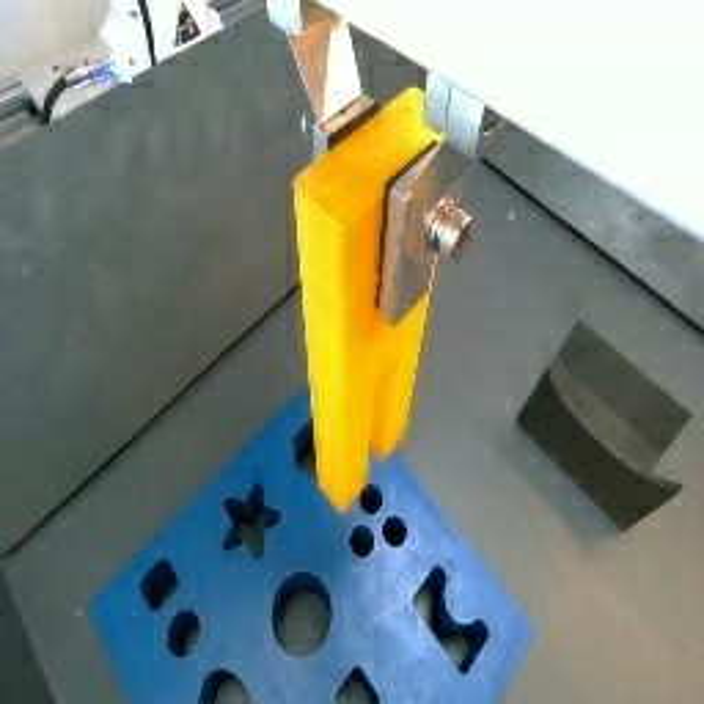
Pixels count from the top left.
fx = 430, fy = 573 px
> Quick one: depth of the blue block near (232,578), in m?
Its depth is about 0.313 m.
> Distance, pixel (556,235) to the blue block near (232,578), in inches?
Looks like 19.2 in.
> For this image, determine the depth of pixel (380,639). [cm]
30.0 cm from the camera.
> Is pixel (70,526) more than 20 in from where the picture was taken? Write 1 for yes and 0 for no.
0
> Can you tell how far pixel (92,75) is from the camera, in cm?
It's 62.7 cm away.
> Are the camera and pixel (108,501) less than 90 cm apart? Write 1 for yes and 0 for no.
1
